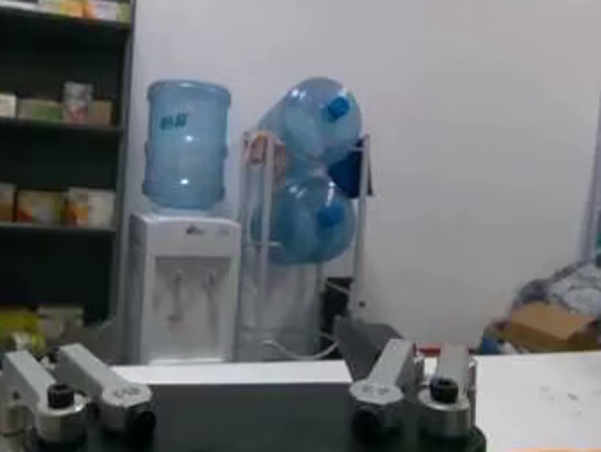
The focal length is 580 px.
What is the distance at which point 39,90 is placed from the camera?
1.826 metres

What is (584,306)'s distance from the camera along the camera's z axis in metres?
2.578

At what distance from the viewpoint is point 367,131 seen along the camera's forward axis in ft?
7.773

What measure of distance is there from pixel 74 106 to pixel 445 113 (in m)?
1.515

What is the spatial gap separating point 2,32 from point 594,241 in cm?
254.6

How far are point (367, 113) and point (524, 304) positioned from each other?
108.6cm

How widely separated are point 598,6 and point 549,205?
0.921 m

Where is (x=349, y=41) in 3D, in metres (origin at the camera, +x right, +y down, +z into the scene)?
(0.187, -0.724, 2.295)

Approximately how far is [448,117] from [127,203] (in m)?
1.378

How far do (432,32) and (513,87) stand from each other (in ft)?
1.512

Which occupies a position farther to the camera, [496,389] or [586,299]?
[586,299]

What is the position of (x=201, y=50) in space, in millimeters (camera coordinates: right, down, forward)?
(-362, -640, 2057)

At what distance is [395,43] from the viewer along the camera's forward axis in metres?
2.376

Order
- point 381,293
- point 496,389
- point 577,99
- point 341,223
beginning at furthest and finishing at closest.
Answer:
1. point 577,99
2. point 381,293
3. point 341,223
4. point 496,389

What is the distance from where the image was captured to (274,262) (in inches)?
85.00

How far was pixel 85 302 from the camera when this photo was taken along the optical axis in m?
1.926

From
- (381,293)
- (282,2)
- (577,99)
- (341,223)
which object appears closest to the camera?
(341,223)

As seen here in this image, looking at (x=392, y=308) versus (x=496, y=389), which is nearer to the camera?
(x=496, y=389)

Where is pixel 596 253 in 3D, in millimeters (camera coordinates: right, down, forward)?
(1262, 111, 2745)

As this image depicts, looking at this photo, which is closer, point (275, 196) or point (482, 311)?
point (275, 196)

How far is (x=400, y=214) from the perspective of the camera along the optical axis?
2472mm

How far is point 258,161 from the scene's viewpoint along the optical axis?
189.4cm

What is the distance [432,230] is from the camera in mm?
2543
